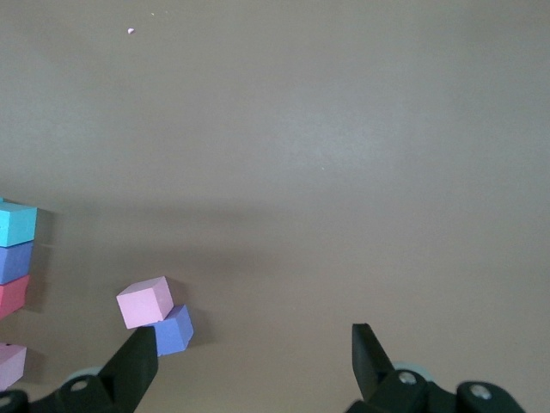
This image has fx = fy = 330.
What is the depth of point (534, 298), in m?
0.605
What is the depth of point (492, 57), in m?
0.550
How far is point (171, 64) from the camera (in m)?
0.551
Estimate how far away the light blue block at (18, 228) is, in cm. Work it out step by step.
Real size ~ 6.4 cm
Edges: (18, 205), (18, 243)
Apparent size = 243 - 205 = 38 px
Depth = focal length * real size / apparent size = 330 * 6.4 / 38 = 55.6 cm
